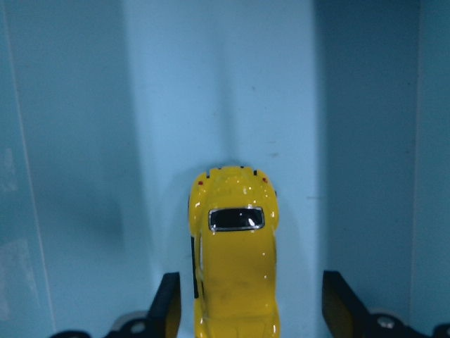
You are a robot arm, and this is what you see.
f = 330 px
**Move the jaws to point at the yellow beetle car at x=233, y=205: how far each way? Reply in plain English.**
Needs 0.9 cm left and 4.2 cm up to point at the yellow beetle car at x=233, y=205.

